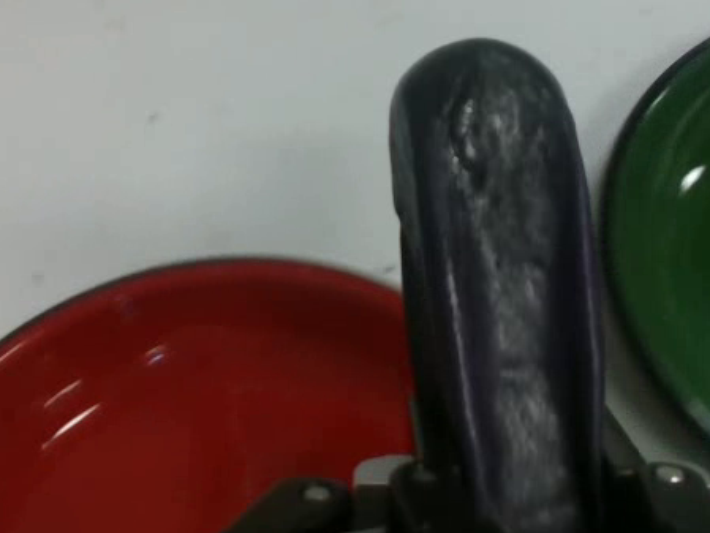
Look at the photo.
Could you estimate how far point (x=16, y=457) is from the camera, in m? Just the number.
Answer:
0.334
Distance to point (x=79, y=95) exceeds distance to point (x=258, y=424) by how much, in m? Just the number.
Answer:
0.080
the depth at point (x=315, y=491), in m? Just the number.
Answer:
0.133
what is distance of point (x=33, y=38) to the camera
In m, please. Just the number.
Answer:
0.436
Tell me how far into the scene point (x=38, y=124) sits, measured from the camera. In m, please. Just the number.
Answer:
0.413
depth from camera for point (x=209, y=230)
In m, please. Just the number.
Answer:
0.380
